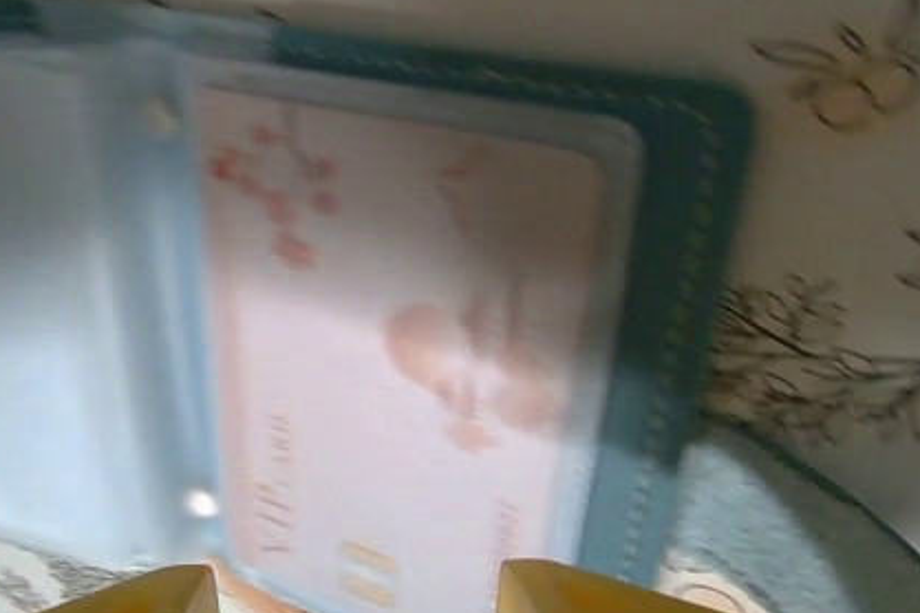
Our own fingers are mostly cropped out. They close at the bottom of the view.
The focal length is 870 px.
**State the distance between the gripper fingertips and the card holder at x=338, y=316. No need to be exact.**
Estimated at 4cm.

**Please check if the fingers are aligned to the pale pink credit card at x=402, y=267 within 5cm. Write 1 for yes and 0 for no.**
1

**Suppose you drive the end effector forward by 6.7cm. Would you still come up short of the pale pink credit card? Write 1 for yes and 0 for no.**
0

